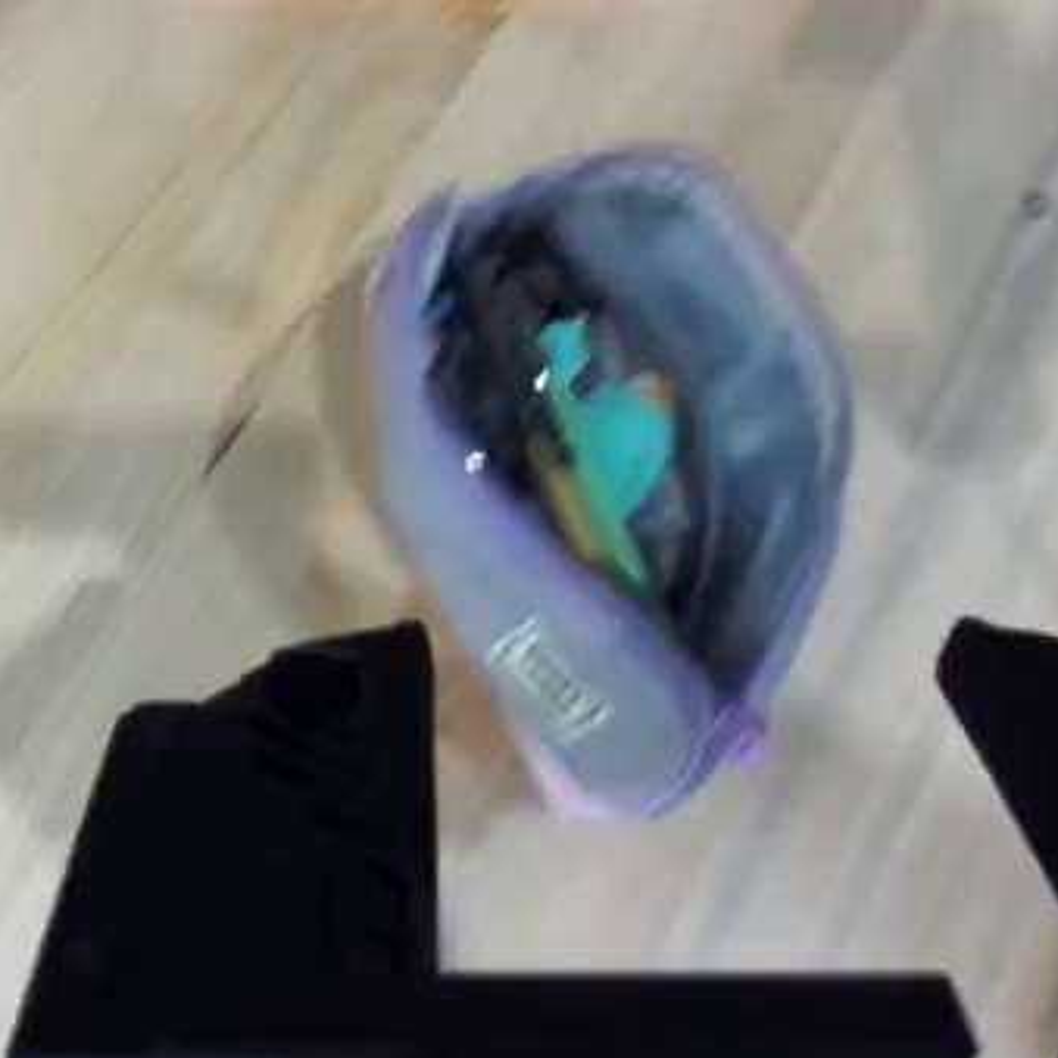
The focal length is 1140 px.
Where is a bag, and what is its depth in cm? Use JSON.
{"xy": [691, 376], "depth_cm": 37.4}
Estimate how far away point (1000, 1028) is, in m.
0.454
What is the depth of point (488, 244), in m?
0.377
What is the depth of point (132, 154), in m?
0.375
